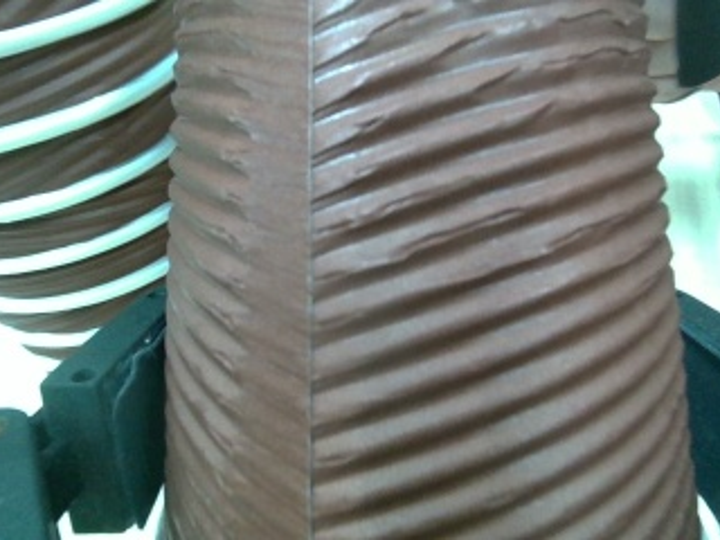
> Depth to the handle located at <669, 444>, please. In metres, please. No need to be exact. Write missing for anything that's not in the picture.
missing
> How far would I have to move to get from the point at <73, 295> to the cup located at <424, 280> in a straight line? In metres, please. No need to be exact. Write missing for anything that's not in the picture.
0.11
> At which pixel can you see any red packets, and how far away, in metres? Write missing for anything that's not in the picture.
missing
